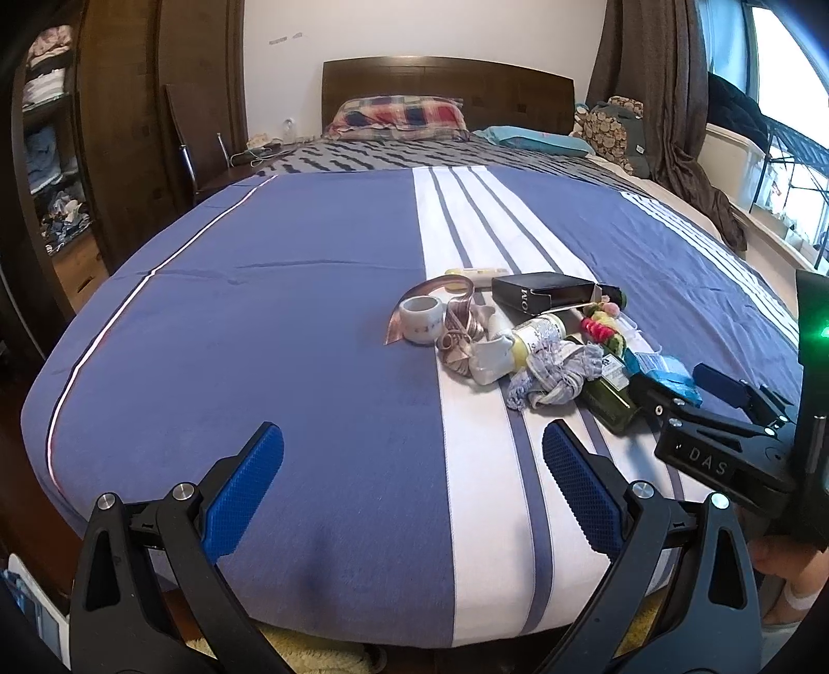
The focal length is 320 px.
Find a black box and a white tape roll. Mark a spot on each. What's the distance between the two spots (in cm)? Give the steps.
Black box: pixel (544, 290), depth ≈ 23.7 cm
White tape roll: pixel (423, 313), depth ≈ 23.7 cm
Difference in the image plane ≈ 9.9 cm
Depth difference = 23.7 - 23.7 = 0.0 cm
Distance = √(difference in the image plane² + depth difference²) = √(9.9² + 0.0²) = 9.9 cm
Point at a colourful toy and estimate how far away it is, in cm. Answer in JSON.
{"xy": [601, 324], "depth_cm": 23.3}
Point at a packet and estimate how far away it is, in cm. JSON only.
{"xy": [666, 370], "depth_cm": 17.3}
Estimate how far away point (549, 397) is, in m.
0.188
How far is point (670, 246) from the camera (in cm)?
48.2
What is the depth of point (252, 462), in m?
0.082
